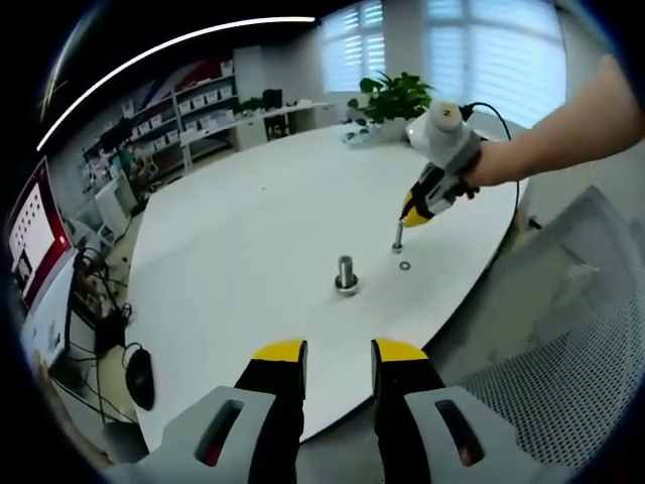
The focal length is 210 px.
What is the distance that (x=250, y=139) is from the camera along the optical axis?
255.3 centimetres

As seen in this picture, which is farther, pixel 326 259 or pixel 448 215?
pixel 448 215

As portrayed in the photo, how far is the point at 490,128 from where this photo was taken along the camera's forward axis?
159.0 centimetres

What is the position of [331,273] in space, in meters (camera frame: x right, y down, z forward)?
(-0.007, 0.047, 0.359)

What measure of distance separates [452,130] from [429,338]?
0.860ft

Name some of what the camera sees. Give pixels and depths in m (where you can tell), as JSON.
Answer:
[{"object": "loose washer", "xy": [404, 266], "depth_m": 0.358}, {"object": "thick metal stud", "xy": [347, 274], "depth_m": 0.302}, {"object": "potted plant", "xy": [393, 99], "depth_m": 0.745}, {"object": "monitor", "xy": [35, 237]}, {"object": "thin small stud", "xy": [398, 237], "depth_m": 0.371}, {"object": "mouse", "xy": [140, 375]}]

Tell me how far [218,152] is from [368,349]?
15.932ft

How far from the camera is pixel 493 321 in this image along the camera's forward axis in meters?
0.256

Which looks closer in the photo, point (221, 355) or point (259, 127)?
point (221, 355)

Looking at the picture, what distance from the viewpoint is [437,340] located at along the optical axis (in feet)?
0.843

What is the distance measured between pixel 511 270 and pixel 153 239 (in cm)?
93.7

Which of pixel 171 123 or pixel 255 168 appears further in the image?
pixel 171 123

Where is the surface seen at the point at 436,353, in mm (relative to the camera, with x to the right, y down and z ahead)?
(139, 147, 241)

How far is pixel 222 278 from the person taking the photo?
1.191 feet

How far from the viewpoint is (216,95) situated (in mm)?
3346

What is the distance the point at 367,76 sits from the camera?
8.180ft

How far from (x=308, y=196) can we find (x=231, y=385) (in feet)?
1.557

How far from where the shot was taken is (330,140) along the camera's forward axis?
0.983 metres
